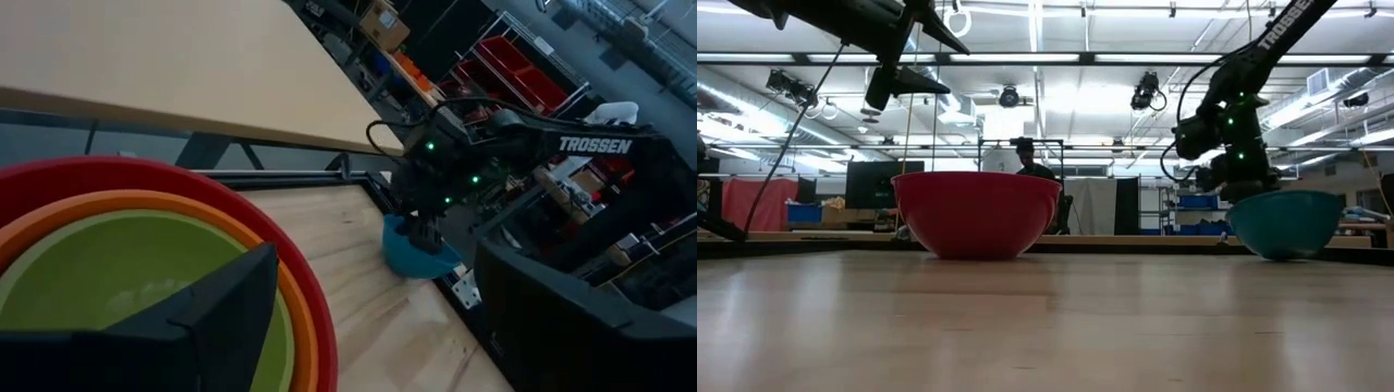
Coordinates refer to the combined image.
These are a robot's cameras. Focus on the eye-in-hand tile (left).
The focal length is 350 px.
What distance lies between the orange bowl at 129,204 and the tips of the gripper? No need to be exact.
9 in

